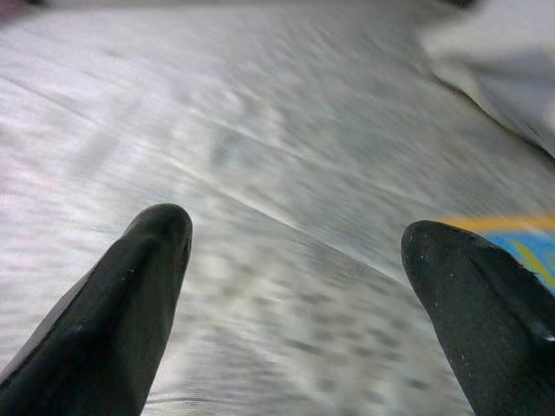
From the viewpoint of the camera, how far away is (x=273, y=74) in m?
0.523

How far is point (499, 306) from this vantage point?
65mm

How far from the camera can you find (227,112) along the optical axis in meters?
0.427

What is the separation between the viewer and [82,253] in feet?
0.818

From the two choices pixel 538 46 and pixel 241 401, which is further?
pixel 538 46

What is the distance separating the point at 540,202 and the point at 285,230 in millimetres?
210

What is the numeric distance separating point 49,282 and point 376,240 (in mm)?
223

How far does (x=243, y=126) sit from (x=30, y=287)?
0.250 meters

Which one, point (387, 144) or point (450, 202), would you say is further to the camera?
point (387, 144)

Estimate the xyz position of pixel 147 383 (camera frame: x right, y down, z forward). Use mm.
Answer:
(-28, 38, 76)

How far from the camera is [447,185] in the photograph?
30.6cm

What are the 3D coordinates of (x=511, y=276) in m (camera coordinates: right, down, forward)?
(0.045, 0.014, 0.068)

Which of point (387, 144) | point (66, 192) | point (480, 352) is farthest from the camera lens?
point (387, 144)

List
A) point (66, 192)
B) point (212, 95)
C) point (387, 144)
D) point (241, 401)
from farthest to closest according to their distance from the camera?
point (212, 95)
point (387, 144)
point (66, 192)
point (241, 401)

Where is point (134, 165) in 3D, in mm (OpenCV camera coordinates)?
(-139, -39, 339)

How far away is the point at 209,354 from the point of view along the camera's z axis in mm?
190

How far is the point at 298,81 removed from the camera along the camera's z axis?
19.69 inches

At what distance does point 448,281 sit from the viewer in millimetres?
82

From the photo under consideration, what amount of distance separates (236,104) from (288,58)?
7.70 inches

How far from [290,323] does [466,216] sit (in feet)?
0.548

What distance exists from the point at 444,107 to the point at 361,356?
352 millimetres

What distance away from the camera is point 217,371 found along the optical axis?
18.3cm

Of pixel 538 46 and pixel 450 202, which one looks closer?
pixel 450 202
